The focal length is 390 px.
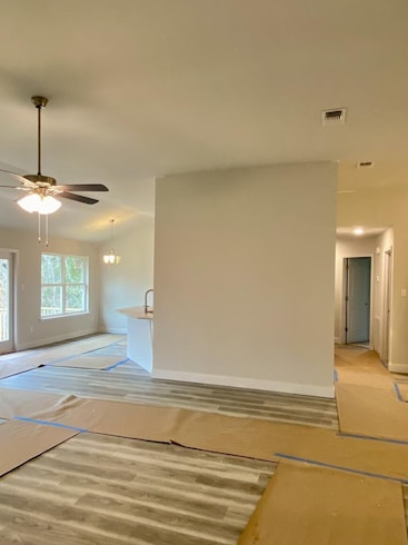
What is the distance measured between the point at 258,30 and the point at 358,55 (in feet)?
2.26

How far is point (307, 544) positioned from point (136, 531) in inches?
37.5

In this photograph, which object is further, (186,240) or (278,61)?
(186,240)

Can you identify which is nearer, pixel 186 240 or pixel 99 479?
pixel 99 479

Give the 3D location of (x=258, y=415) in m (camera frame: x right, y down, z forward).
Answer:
(0.56, 1.50, 4.08)

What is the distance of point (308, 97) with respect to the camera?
3105 mm

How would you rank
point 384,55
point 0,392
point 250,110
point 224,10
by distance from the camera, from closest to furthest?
point 224,10 → point 384,55 → point 250,110 → point 0,392

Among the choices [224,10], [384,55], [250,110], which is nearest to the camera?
[224,10]

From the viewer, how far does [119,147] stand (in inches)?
168

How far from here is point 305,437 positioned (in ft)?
11.6

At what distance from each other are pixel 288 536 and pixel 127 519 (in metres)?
0.93

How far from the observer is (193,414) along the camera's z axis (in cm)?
405

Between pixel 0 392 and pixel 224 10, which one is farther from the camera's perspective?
pixel 0 392

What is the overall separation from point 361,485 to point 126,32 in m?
3.26

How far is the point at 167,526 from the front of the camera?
2228 millimetres

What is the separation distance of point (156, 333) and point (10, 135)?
9.90 feet

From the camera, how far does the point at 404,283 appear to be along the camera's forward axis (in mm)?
6158

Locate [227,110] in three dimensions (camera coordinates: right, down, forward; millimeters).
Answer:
(186, -1342, 3357)

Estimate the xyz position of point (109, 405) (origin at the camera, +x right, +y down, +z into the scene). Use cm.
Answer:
(-106, 148, 428)

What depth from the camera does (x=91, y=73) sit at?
8.97 feet

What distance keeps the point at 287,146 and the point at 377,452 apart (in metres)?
3.04

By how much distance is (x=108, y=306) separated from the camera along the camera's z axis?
32.7 ft

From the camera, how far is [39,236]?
762 cm
